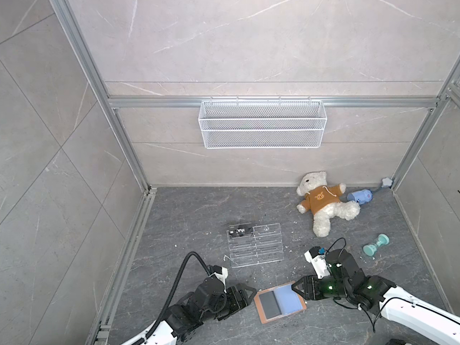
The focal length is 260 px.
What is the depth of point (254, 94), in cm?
92.4
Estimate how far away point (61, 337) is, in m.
0.760
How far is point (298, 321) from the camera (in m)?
0.846
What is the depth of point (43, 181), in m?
0.682
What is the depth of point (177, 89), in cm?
91.0
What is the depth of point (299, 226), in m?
1.090
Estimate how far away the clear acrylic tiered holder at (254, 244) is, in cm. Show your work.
Edge pixels: (253, 224), (256, 263)
Real span ≈ 15.1 cm
Span in pixels = √((256 - 253)² + (263 - 224)²) = 39 px
Distance = focal length · real span / span in pixels = 260 · 15.1 / 39 = 100.7 cm
